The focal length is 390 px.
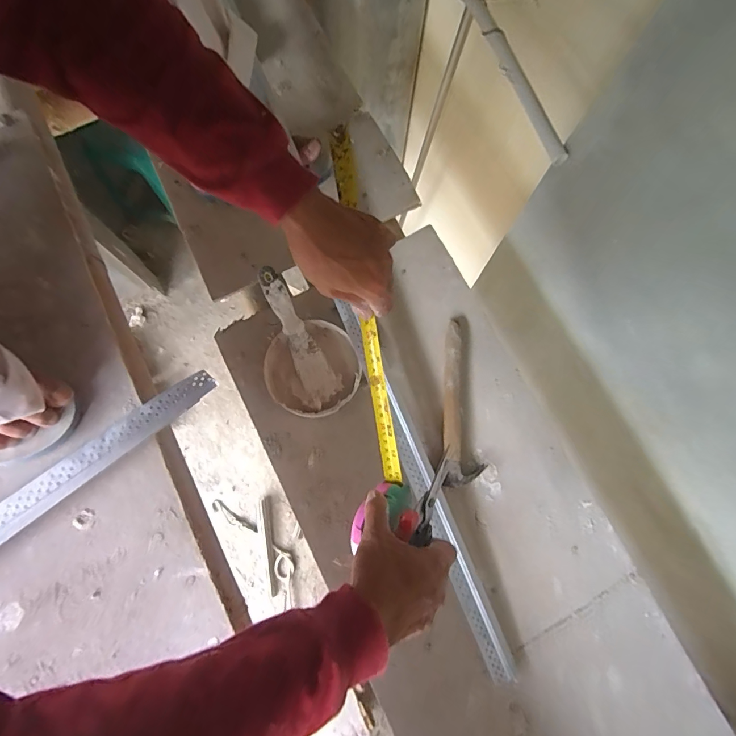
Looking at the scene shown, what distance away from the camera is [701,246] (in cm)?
47.9

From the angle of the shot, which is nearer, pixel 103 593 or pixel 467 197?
pixel 103 593

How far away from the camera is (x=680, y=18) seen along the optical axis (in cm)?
42.1

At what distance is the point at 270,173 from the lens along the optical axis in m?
0.297

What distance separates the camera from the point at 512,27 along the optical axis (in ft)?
2.440

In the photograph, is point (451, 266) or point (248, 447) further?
point (248, 447)

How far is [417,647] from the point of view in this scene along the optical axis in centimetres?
53.7

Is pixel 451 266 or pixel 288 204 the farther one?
pixel 451 266

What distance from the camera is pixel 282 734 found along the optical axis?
23.1 centimetres

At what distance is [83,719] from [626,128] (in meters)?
0.717

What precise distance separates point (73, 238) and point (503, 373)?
619mm

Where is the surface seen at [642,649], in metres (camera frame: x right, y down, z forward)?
(0.391, 0.402, 0.562)

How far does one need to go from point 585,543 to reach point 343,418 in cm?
40.5

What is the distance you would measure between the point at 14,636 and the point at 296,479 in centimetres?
33.0

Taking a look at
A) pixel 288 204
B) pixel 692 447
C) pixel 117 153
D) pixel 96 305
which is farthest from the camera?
pixel 117 153

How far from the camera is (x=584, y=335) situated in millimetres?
718

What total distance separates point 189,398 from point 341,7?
3.735ft

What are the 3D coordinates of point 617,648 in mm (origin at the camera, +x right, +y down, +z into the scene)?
(354, 399, 560)

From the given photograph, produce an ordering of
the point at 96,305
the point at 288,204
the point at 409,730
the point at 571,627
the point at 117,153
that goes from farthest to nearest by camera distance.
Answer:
the point at 117,153 > the point at 571,627 > the point at 409,730 > the point at 96,305 > the point at 288,204

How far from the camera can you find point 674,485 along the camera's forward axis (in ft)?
2.285

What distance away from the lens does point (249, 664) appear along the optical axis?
0.814ft

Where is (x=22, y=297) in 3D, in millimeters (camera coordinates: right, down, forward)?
(-400, -81, 450)

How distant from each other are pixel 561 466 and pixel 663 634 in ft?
0.880
